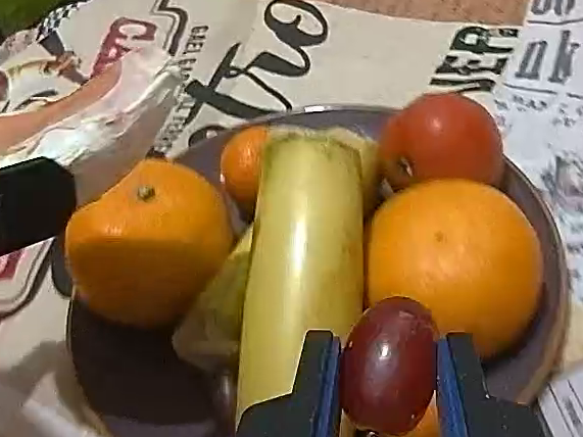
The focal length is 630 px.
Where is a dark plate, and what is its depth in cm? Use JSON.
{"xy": [114, 372], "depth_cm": 21.7}
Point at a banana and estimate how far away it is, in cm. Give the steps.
Pixel: (302, 260)
Edge pixels: (247, 272), (363, 282)
Size in the image = √((363 - 247)² + (282 - 272)²) = 116 px
Actual size ≈ 3.6 cm
Distance = focal length × actual size / size in the image = 630 × 3.6 / 116 = 19.6 cm
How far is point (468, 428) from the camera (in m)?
0.086
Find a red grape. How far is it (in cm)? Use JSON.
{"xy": [390, 362], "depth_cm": 11.6}
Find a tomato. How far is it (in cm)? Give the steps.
Pixel: (440, 139)
Edge pixels: (380, 143), (501, 137)
Size in the image = √((501 - 380)² + (143 - 137)²) = 121 px
Actual size ≈ 4.6 cm
Distance = focal length × actual size / size in the image = 630 × 4.6 / 121 = 24.0 cm
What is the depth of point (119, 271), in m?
0.208
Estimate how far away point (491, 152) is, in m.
0.239
